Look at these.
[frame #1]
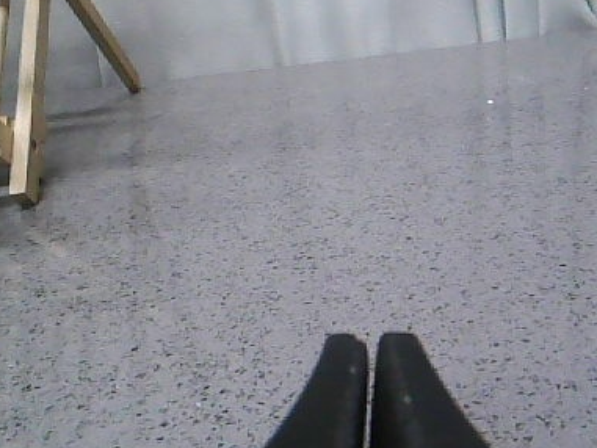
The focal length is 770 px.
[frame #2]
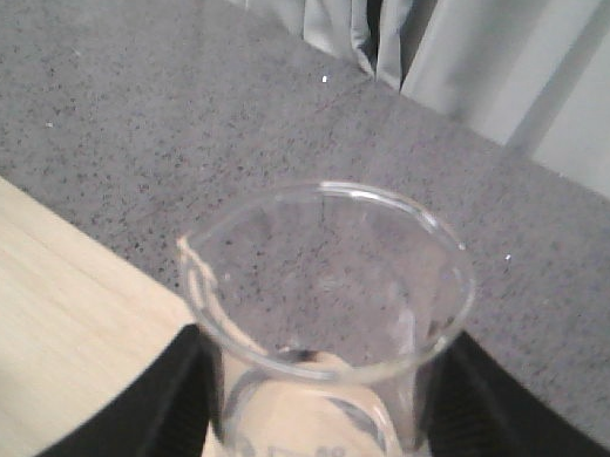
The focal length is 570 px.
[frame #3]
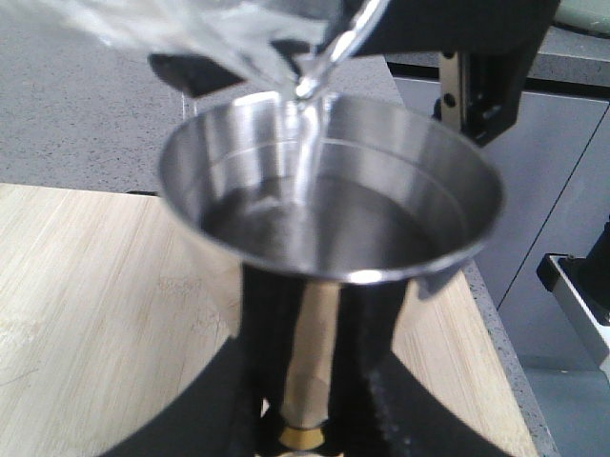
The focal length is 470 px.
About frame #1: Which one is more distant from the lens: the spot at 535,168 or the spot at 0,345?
spot at 535,168
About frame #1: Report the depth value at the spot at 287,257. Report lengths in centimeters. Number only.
37.6
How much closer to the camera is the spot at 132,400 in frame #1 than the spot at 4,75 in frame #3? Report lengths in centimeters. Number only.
13.0
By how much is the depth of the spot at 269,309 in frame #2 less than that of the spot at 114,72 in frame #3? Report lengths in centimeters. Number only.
32.6
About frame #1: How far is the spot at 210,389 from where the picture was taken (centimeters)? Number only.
28.9
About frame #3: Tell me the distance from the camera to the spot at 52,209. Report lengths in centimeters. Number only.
26.0
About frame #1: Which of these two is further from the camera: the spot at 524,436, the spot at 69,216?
spot at 69,216
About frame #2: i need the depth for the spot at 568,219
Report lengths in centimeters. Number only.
42.7
